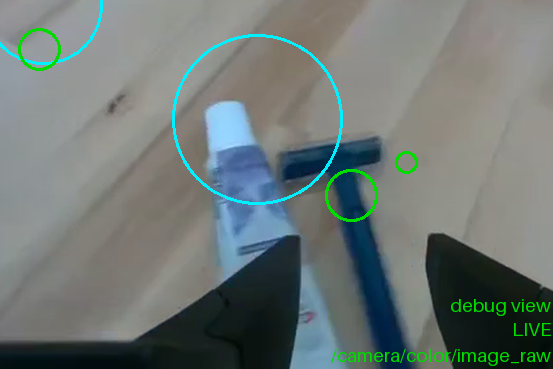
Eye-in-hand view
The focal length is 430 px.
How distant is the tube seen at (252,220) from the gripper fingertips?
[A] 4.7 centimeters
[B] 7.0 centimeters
[A] 4.7 centimeters
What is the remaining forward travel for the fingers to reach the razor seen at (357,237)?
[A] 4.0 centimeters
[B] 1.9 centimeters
[A] 4.0 centimeters
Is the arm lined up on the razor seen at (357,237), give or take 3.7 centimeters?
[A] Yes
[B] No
[A] Yes
